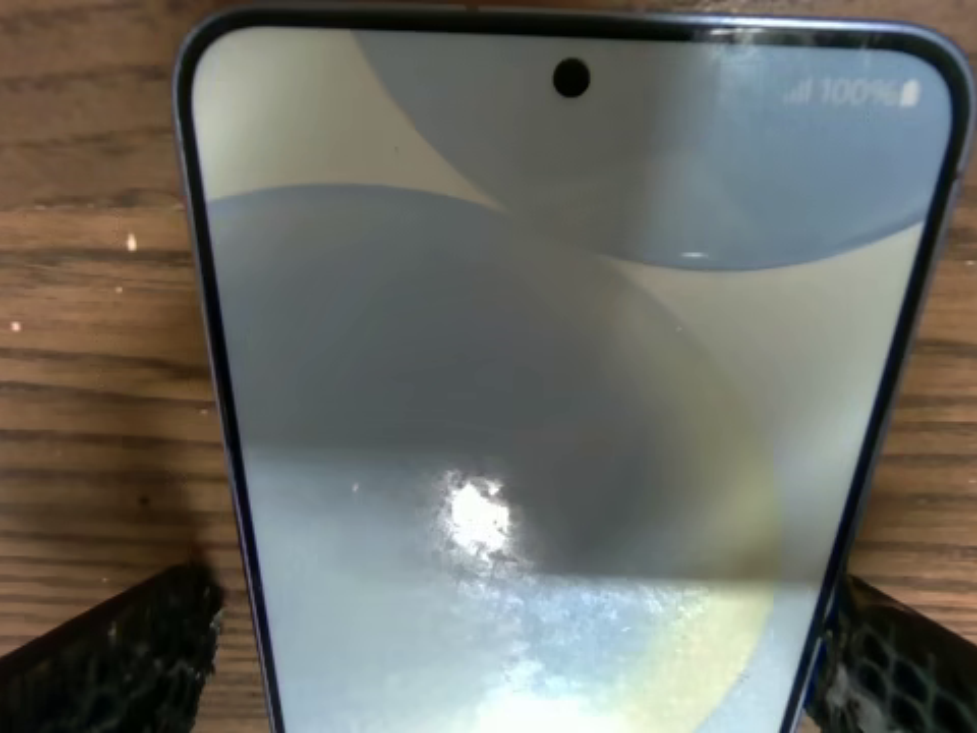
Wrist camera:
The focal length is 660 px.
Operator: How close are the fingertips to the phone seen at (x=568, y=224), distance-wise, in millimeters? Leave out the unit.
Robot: 56
